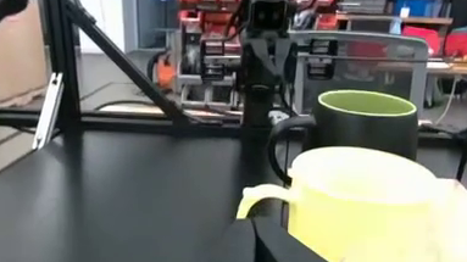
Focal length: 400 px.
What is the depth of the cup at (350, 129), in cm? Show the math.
Actual size ≈ 12.2 cm
Edges: (267, 145), (417, 117)
Size in pixels = √((417 - 267)² + (145 - 117)²) = 153 px
Distance = focal length · actual size / size in pixels = 400 · 12.2 / 153 = 31.9 cm
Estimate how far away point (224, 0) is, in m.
2.125
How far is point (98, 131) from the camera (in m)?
0.704
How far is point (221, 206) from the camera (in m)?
0.468
